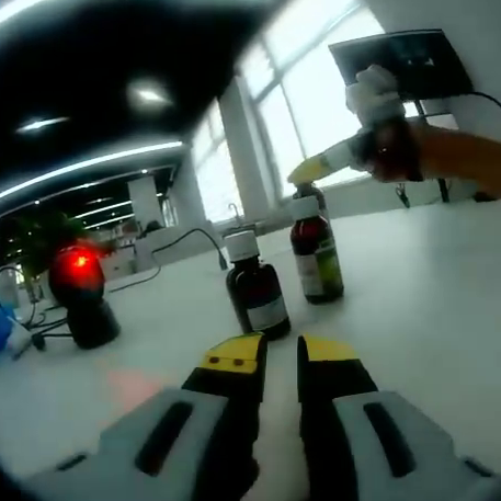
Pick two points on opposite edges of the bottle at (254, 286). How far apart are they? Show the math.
Physical span ≈ 4.5 cm
Opposite edges: (230, 293), (277, 280)
Span in pixels = √((277 - 230)² + (293 - 280)²) = 49 px
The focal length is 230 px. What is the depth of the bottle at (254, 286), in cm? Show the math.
Depth = focal length × physical span / span in pixels = 230 × 4.5 / 49 = 21.1 cm
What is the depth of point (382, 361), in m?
0.14
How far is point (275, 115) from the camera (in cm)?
221.6
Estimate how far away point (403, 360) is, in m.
0.13
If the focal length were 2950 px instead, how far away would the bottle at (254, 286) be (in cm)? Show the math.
Depth = focal length × physical span / span in pixels = 2950 × 4.5 / 49 = 270.9 cm
